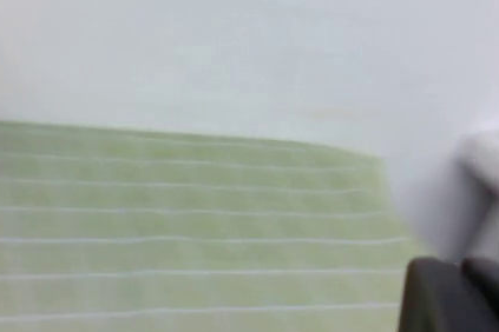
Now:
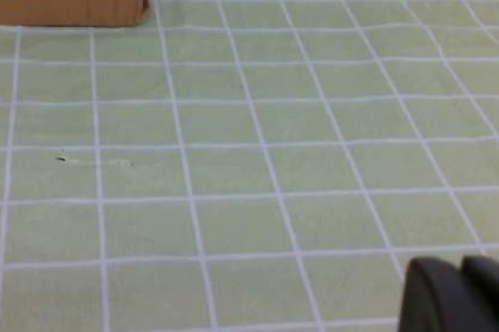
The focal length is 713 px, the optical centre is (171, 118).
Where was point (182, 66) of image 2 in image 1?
out of view
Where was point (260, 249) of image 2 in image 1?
out of view
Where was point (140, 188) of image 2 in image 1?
out of view
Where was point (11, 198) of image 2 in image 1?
out of view
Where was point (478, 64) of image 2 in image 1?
[225, 276]
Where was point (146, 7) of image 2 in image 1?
out of view
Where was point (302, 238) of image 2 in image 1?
out of view
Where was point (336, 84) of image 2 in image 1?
[105, 298]
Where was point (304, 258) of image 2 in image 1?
out of view
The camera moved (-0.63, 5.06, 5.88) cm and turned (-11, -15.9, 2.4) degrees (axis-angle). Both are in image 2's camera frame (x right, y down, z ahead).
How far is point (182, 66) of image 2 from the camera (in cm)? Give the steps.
Match in image 1: out of view, so can't triangulate
Estimated depth ~ 47.2 cm
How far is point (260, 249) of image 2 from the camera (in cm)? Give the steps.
Match in image 1: out of view, so can't triangulate
Estimated depth ~ 36.1 cm
